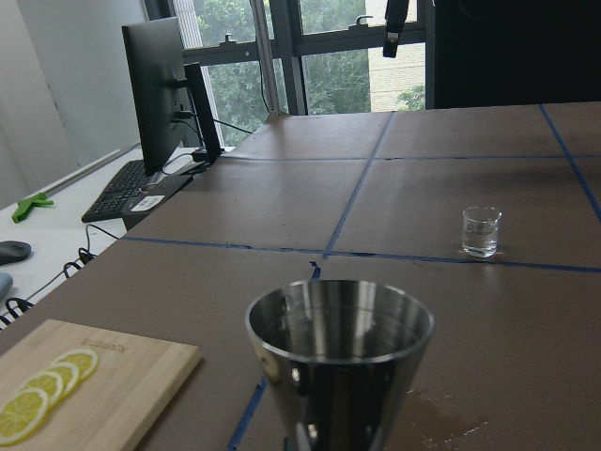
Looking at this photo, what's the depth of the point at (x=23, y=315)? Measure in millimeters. Its depth is about 631 mm.
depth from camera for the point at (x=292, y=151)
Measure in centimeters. 112.5 cm from the camera.
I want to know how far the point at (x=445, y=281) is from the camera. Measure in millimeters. The camera is 581 mm from the point at (x=445, y=281).
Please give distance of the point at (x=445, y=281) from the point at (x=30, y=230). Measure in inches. The distance is about 42.0 in.
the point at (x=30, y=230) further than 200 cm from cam no
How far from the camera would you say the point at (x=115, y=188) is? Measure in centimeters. Maybe 129.4 cm.
